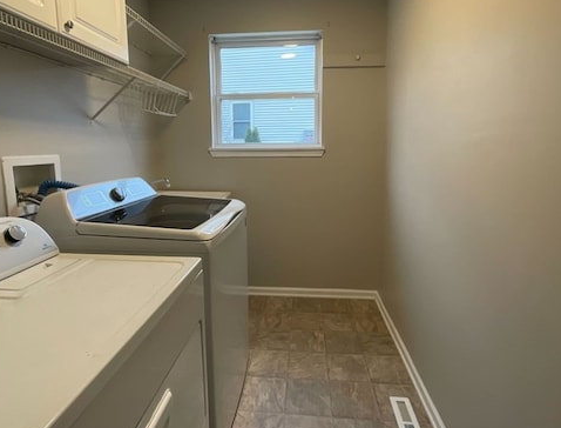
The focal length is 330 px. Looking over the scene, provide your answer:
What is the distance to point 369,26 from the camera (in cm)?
229

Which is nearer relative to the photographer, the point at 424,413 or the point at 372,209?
the point at 424,413

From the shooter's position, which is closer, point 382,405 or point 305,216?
point 382,405

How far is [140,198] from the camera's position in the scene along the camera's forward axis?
1735 mm

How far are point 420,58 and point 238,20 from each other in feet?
4.72

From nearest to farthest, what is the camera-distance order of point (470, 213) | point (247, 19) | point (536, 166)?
point (536, 166), point (470, 213), point (247, 19)

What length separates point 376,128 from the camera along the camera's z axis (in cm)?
244

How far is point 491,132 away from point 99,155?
1.89 m

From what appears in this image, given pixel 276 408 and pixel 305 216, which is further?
pixel 305 216

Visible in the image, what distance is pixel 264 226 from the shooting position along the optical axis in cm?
268

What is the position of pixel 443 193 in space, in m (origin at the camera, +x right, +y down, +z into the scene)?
(0.72, -0.10, 1.42)

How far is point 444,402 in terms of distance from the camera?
1.47 metres

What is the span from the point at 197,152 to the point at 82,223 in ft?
5.02

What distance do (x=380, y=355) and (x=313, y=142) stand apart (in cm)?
156

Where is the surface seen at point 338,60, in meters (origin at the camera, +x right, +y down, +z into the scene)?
(0.44, -1.16, 2.34)

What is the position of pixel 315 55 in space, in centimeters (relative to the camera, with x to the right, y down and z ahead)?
(28, -126, 249)

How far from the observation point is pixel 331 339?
2.21 meters

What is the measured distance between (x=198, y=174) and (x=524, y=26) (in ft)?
7.33

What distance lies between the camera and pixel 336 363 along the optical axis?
198cm

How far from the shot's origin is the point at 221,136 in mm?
2649

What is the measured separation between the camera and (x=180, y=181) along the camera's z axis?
2651 millimetres

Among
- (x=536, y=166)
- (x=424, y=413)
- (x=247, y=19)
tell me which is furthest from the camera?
(x=247, y=19)

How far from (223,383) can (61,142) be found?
1318mm
